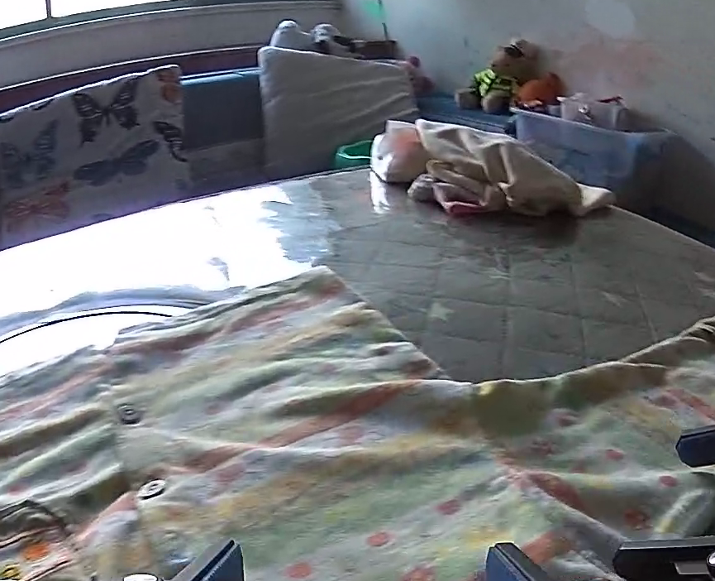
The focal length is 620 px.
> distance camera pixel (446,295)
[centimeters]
Looks like 44.9 cm.
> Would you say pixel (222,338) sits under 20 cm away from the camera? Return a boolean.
false
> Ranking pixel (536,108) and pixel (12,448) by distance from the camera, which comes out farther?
Pixel (536,108) is further.
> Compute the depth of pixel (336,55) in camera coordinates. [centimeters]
The camera is 224.7 cm from pixel (336,55).
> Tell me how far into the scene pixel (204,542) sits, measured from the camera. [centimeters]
That's 22.3 cm.
